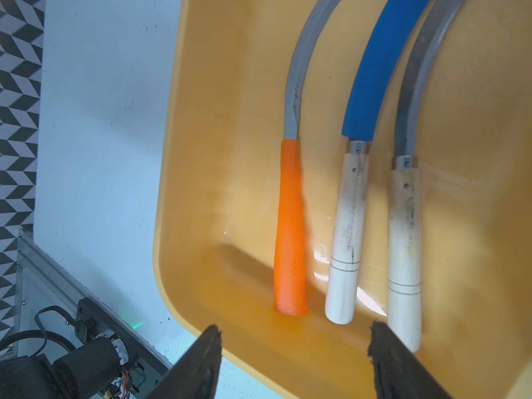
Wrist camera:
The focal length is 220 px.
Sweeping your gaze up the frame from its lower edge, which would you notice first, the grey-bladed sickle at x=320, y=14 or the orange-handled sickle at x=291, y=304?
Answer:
The orange-handled sickle.
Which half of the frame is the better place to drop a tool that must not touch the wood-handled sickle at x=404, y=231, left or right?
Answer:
Left.
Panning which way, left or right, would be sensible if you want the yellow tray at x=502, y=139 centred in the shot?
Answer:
Right.
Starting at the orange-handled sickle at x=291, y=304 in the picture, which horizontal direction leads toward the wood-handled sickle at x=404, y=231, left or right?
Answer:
Right.
